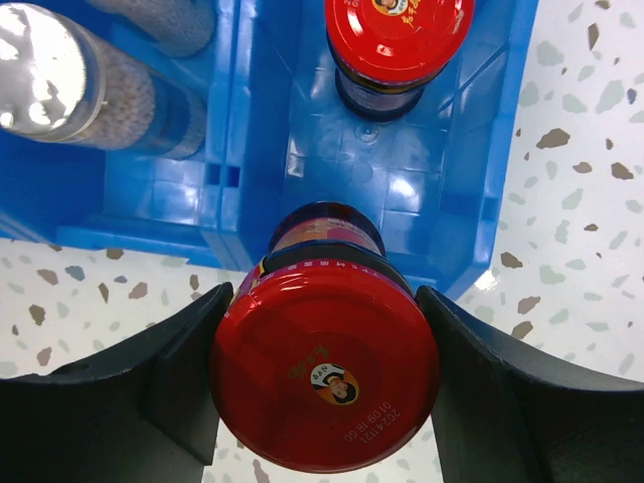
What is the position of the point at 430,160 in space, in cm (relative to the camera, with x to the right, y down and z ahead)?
(7.9, -6.9, 31.2)

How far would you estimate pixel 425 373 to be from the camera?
10.6 centimetres

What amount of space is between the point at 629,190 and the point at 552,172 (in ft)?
0.20

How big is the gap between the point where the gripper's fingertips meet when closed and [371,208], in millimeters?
182

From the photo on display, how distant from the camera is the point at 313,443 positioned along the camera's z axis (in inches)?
4.38

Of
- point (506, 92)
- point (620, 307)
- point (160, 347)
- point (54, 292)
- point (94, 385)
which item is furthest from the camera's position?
point (54, 292)

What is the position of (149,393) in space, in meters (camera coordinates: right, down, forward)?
(-0.037, 0.030, 0.080)

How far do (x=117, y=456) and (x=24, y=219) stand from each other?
0.25 metres

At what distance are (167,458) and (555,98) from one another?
0.34 meters

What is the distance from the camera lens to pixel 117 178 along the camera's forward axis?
330mm

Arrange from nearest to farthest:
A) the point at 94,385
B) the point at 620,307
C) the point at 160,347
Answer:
the point at 94,385 → the point at 160,347 → the point at 620,307

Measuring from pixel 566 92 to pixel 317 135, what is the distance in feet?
0.64

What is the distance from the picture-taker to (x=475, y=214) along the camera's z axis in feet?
0.70

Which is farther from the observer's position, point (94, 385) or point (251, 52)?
point (251, 52)

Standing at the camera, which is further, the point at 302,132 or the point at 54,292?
the point at 54,292

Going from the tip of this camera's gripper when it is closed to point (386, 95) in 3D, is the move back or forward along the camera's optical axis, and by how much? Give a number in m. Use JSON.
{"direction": "forward", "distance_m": 0.055}

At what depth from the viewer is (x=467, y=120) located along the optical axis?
0.26 metres

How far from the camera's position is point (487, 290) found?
0.33 m

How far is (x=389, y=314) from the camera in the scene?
10.2 cm

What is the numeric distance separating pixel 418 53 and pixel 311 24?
6.41 inches

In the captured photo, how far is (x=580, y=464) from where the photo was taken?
0.05m

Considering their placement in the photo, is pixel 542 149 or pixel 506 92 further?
pixel 542 149

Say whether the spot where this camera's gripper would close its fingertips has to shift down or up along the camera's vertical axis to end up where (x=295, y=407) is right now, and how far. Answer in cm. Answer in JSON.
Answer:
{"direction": "down", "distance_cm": 2.6}

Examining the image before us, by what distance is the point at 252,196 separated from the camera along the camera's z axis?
0.24m

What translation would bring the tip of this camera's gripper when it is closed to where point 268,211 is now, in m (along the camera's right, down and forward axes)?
(-0.043, -0.044, 0.135)

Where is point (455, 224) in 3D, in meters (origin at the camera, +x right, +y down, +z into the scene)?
(0.081, -0.015, 0.255)

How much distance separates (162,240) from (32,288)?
0.17 m
